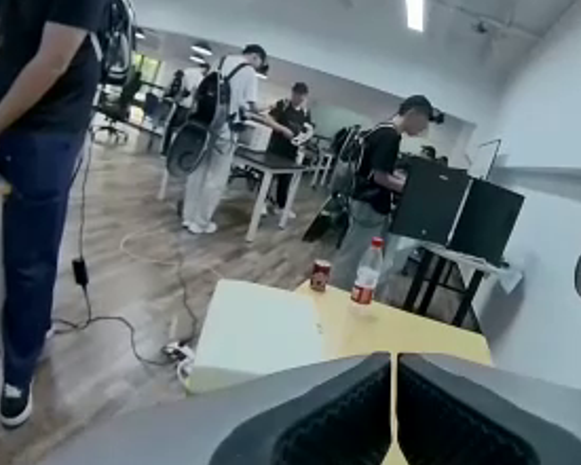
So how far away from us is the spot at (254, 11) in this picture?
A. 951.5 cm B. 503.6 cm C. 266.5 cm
B
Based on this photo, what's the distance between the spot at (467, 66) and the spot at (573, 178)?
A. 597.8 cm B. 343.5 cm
B
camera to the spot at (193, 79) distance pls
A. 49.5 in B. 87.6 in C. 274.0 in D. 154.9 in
D
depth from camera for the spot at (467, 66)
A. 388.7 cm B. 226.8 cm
A
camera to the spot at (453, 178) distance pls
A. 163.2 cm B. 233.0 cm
A
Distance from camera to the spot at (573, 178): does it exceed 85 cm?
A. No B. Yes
B
